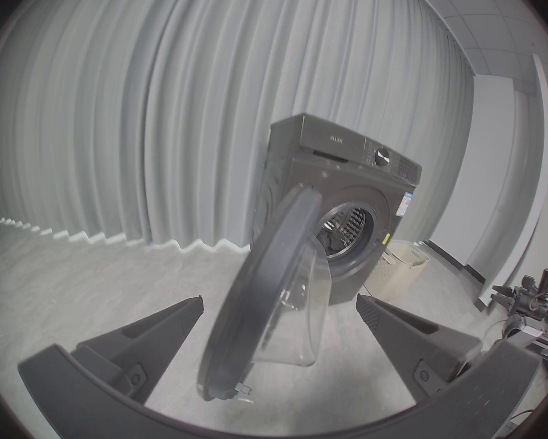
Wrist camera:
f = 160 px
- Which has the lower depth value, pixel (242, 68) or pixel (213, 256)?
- pixel (242, 68)
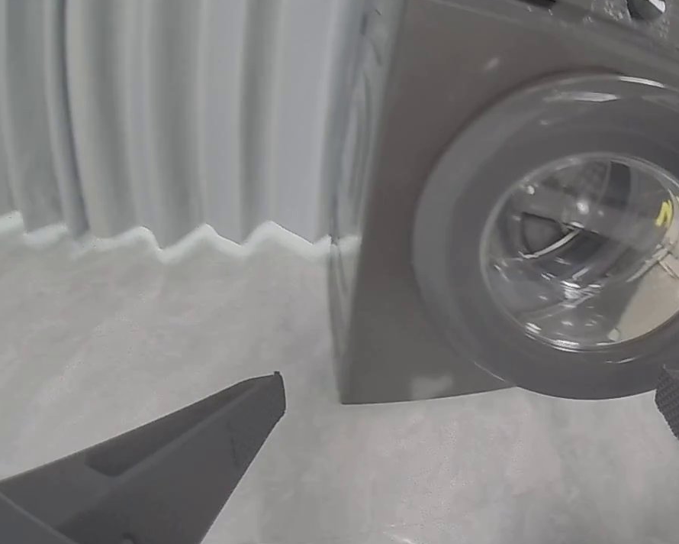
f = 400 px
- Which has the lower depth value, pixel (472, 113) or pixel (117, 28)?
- pixel (472, 113)
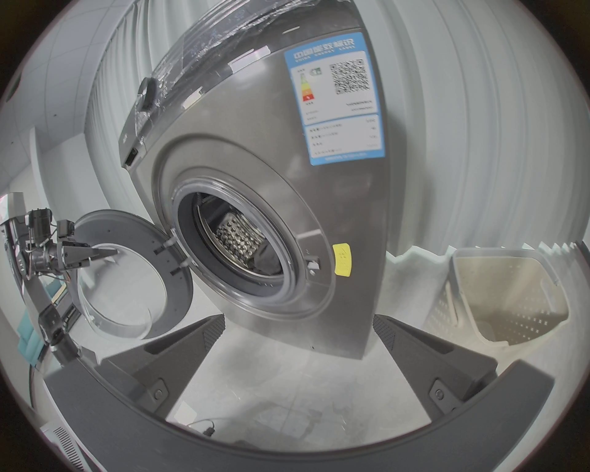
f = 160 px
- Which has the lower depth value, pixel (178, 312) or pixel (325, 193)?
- pixel (325, 193)
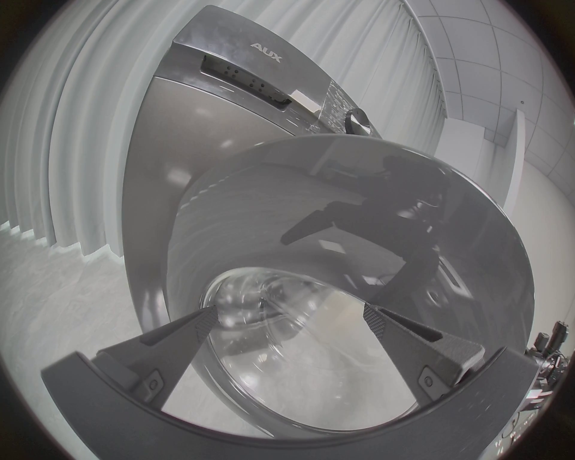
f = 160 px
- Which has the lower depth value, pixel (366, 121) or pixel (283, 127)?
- pixel (283, 127)
